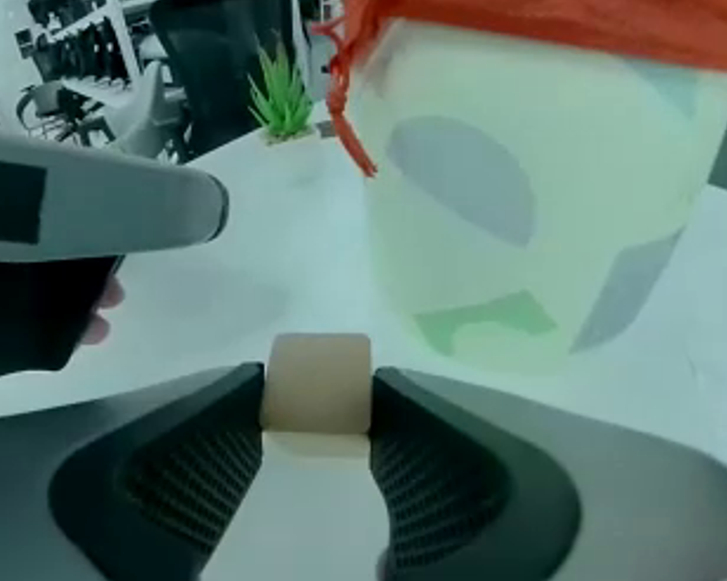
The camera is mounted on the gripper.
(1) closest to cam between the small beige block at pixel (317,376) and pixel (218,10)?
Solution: the small beige block at pixel (317,376)
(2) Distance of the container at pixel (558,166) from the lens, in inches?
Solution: 3.8 inches
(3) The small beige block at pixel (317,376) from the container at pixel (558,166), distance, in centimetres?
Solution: 9.1 centimetres
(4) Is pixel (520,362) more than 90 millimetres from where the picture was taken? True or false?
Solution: true
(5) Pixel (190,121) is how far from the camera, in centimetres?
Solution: 110.3 centimetres
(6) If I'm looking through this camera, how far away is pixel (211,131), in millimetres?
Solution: 1147 millimetres
